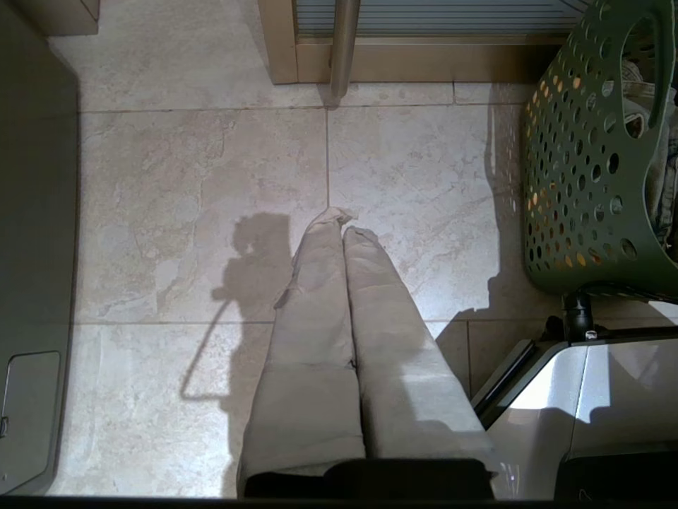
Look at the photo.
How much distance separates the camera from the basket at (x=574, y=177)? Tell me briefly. Roughly 55.1 cm.
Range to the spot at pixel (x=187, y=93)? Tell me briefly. Maybe 77.8 cm.
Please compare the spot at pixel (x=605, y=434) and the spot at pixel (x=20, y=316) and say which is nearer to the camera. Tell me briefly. The spot at pixel (x=605, y=434) is closer to the camera.
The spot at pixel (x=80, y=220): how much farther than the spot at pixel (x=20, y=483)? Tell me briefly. Estimated 14.4 cm.
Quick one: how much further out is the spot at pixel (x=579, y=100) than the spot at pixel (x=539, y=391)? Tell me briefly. About 10.6 cm.
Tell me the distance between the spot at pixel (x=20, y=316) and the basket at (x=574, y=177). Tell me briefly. Just about 71.6 cm.
